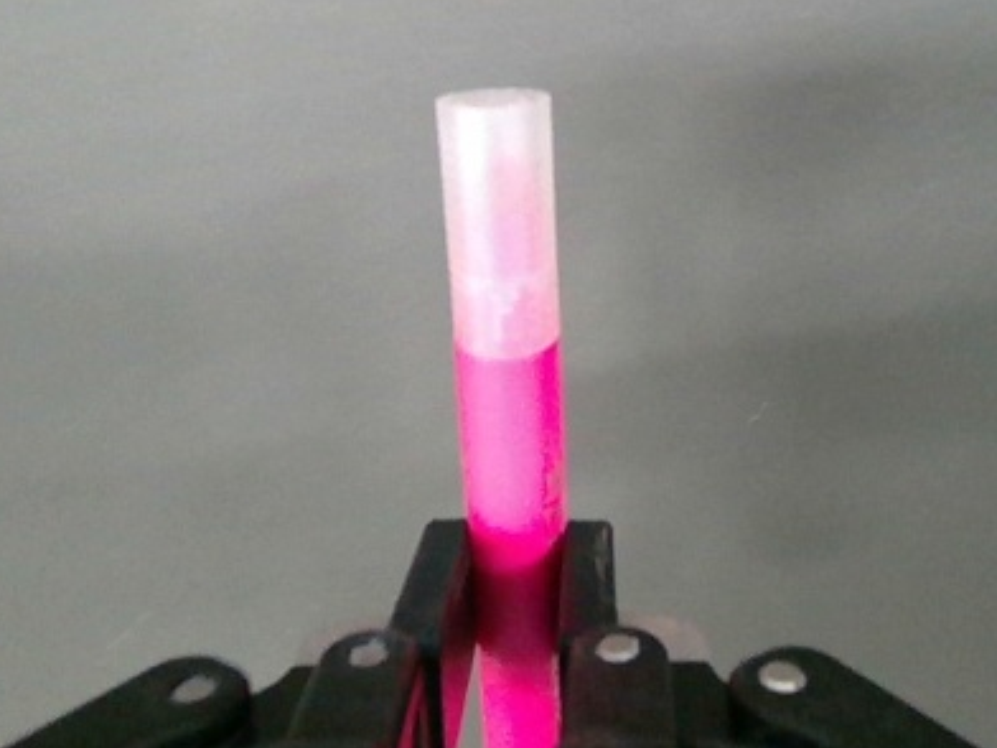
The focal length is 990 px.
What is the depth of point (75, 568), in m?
0.298
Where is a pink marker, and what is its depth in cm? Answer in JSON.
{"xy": [492, 131], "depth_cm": 13.1}
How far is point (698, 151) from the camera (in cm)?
25.6
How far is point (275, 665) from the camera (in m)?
0.308
